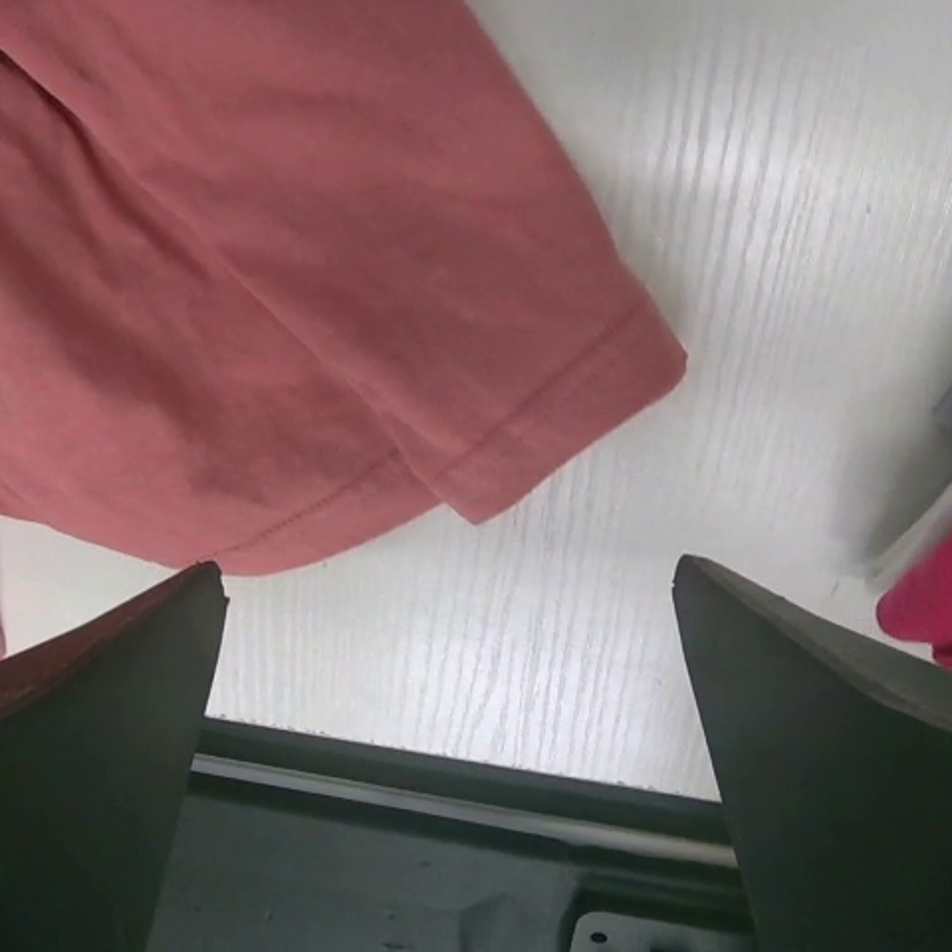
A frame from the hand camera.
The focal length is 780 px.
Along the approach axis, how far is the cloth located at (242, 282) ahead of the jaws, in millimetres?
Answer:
86
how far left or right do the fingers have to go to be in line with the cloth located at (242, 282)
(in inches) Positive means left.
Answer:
2.1
